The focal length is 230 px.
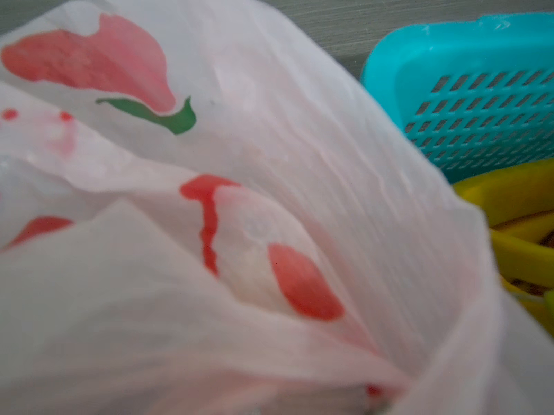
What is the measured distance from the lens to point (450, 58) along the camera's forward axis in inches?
4.25

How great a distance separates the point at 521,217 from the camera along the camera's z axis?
6.86 inches

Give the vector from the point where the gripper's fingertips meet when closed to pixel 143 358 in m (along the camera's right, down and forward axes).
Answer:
(-0.054, 0.014, 0.009)

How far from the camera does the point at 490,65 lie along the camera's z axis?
11.5 cm

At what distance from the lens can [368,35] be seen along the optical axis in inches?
9.44

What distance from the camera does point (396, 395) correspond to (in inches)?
2.46

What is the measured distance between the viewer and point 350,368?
0.088 meters

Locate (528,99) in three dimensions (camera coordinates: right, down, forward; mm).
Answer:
(141, -57, 141)

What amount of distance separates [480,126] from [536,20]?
5.3 cm

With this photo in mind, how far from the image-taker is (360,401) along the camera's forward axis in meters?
0.083

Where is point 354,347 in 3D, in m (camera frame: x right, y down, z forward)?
(0.027, 0.046, 0.083)

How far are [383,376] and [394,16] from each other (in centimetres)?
30.7

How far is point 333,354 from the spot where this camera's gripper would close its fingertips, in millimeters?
30

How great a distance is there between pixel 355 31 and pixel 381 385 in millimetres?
278

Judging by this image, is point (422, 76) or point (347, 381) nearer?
point (347, 381)

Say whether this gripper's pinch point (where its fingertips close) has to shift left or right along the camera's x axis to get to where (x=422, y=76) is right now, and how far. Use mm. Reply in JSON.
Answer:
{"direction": "right", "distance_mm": 73}

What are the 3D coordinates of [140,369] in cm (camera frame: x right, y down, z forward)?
(-6.2, 6.9, 10.1)

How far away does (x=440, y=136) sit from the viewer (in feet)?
0.503

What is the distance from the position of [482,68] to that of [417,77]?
0.110 feet

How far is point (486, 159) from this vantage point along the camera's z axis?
18.9cm

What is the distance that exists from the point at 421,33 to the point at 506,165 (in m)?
0.161

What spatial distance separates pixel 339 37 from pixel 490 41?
6.24 inches
